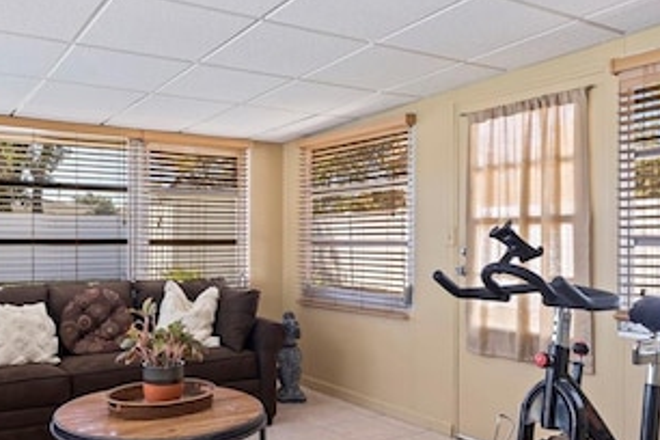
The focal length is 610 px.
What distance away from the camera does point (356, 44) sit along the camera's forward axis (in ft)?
10.8

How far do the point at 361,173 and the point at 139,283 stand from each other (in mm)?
2002

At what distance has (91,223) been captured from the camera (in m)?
4.88

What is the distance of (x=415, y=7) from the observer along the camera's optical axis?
9.31 ft

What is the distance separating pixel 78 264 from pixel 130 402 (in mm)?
2381

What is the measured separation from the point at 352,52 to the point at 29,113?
101 inches

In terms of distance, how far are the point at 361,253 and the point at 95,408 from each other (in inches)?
108

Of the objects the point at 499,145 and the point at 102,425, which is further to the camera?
the point at 499,145

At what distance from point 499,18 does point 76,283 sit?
329 cm

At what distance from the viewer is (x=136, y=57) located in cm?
329

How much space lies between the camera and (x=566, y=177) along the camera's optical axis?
3669 millimetres

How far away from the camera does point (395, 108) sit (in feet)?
15.6

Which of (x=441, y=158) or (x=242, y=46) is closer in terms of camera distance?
(x=242, y=46)

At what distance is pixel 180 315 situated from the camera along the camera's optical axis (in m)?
4.44

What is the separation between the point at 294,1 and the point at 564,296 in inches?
63.3

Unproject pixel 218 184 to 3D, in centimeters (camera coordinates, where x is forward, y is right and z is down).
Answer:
(567, -107, -33)

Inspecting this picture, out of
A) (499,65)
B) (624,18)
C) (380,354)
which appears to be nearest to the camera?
(624,18)

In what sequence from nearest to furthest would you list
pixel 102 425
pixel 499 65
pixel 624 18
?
1. pixel 102 425
2. pixel 624 18
3. pixel 499 65

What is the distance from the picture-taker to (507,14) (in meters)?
2.99

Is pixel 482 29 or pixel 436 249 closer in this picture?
pixel 482 29

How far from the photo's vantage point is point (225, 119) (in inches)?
192

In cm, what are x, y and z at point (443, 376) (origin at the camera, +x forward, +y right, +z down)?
(429, 73, 107)

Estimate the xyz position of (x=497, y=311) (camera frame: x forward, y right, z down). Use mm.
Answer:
(3952, 996, 573)
